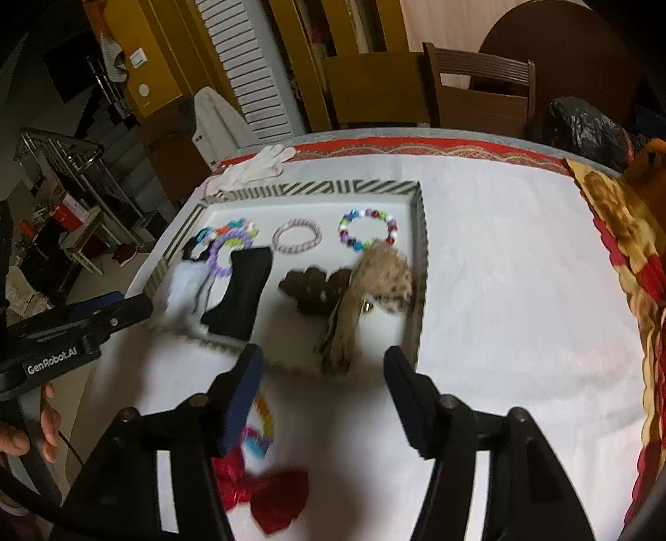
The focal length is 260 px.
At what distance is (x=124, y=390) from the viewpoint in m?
0.227

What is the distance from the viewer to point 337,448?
16.8 centimetres

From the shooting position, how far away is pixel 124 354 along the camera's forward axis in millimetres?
261

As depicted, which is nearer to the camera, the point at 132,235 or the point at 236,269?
the point at 236,269

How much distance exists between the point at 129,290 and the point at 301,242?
0.323m

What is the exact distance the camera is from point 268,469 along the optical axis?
163 millimetres

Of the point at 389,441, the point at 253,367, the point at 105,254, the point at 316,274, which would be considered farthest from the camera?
the point at 105,254

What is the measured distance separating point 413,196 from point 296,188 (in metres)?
0.152

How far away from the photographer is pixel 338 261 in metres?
0.278

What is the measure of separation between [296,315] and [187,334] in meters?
0.136

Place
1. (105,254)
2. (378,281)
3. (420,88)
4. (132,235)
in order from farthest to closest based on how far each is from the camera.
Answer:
(105,254)
(132,235)
(420,88)
(378,281)

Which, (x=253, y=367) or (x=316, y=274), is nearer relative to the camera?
(x=253, y=367)

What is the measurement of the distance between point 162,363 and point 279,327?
0.524 ft

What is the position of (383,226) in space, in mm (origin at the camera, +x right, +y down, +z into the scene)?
(59, -52, 296)

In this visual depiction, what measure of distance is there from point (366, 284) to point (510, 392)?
0.162 metres

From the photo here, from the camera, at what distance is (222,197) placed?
14.45 inches

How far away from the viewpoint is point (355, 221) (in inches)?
12.14

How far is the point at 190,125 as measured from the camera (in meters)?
0.775

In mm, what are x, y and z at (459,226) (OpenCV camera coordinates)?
(151, -53, 279)

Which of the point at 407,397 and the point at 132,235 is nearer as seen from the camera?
the point at 407,397

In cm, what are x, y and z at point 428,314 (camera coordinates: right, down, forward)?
(8.8, 4.0, 22.4)

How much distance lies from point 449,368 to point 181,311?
27.1cm

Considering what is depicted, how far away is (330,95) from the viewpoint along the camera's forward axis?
32.89 inches
